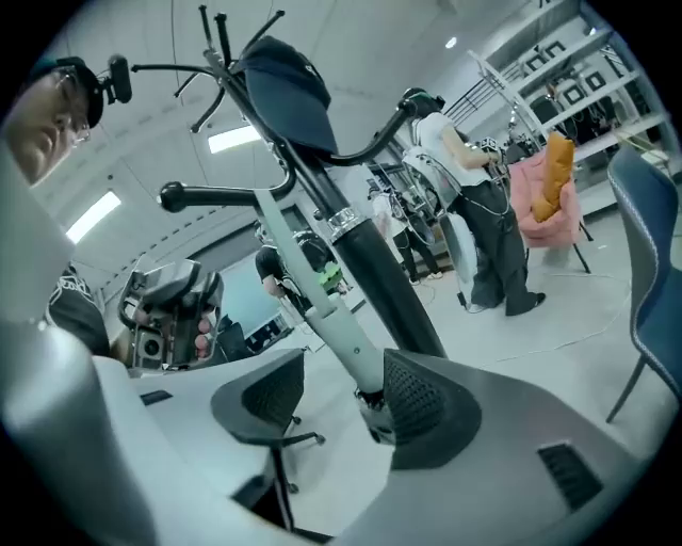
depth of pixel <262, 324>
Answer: 2.67 m
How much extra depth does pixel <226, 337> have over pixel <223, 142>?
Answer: 0.77 m
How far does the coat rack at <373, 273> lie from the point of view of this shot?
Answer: 0.15 m
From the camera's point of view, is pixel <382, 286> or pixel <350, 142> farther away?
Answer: pixel <350, 142>
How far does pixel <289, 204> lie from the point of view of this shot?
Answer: 3.21 m
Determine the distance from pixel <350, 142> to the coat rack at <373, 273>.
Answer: 3.46 m
